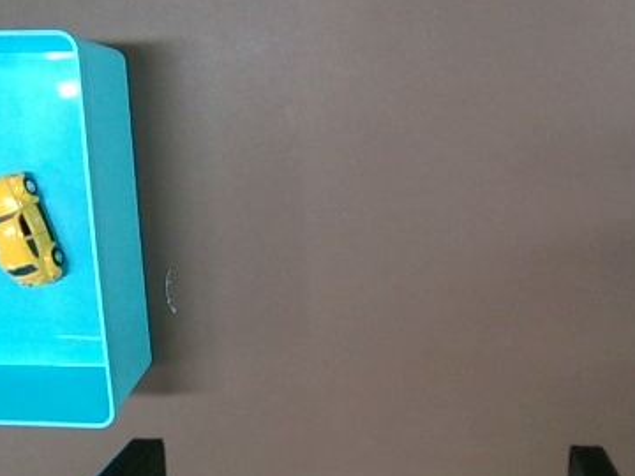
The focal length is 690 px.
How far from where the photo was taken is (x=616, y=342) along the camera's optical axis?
60.8cm

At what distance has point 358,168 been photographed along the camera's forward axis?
61.4 cm

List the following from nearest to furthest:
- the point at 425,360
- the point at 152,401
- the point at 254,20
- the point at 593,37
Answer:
the point at 593,37, the point at 254,20, the point at 425,360, the point at 152,401

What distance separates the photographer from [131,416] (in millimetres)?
705

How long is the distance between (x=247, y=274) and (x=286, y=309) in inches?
1.93

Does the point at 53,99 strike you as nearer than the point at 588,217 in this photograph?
No

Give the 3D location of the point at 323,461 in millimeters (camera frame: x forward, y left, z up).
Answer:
(682, -7, -220)

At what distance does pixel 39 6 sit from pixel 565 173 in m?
0.487

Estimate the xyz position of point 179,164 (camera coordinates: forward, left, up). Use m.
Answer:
(0.642, 0.124, 0.067)

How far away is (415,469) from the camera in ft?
2.192

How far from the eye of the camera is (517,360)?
2.058ft

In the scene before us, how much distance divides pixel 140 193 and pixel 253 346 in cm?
17.7

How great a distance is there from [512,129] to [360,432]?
32.4 cm

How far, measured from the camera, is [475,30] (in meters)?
0.572

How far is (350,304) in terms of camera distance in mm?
642

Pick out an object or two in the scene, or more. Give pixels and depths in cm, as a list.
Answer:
- bin (110,221): 58.6 cm

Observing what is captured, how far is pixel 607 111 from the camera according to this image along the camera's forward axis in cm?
56.7

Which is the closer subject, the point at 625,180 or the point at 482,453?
the point at 625,180
